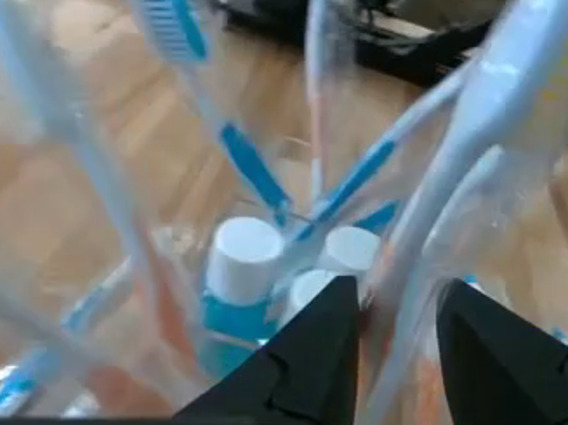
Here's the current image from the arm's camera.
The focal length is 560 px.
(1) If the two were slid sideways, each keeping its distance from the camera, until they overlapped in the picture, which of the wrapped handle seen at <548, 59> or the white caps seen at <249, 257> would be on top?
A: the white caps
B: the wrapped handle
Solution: B
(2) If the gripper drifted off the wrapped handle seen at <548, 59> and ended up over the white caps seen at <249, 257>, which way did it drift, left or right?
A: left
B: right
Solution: A
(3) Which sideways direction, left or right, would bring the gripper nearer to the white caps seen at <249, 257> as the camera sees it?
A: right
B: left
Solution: B
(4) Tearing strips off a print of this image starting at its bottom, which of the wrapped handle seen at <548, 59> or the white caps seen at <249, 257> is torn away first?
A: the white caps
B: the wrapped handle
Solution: A
